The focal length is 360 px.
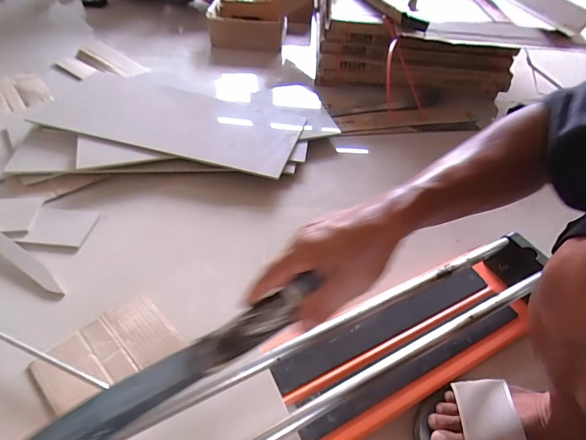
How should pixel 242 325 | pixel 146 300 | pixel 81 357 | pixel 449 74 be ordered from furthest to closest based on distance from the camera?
1. pixel 449 74
2. pixel 146 300
3. pixel 81 357
4. pixel 242 325

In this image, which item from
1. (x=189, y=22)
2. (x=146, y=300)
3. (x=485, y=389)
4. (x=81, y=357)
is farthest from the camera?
(x=189, y=22)

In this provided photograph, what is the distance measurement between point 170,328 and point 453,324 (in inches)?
16.61

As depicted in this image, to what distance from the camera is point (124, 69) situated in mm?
1237

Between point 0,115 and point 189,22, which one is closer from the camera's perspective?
point 0,115

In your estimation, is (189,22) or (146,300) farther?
(189,22)

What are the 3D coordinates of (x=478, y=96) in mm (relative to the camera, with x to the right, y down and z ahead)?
(589, -393, 1100)

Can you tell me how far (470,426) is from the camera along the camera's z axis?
44.7 centimetres

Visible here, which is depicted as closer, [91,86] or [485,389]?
[485,389]

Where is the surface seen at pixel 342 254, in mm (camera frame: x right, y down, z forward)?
(40, 27, 281)

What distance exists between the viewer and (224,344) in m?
0.295

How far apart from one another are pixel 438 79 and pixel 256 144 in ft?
2.107

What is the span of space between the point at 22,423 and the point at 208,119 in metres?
0.680

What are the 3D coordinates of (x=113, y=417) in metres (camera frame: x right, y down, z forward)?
(-0.128, 0.142, 0.275)

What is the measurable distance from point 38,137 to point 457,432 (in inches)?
39.72

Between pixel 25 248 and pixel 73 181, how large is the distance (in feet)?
0.598

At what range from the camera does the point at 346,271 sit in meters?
0.283

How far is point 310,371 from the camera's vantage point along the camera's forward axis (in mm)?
509

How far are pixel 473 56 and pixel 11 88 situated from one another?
1.347m

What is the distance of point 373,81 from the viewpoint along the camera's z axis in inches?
44.99

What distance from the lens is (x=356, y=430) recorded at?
0.464m

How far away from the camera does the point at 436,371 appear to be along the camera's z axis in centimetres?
51.0

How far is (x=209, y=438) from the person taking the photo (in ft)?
1.495
